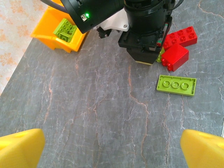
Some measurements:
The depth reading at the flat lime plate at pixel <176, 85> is 259 millimeters.
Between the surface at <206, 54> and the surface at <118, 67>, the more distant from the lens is the surface at <118, 67>.
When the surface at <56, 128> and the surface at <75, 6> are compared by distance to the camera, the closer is the surface at <75, 6>.
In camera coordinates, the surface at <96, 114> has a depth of 323 millimeters.
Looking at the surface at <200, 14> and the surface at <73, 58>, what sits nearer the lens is the surface at <200, 14>.
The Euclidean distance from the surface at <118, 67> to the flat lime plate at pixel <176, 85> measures 142 millimeters.
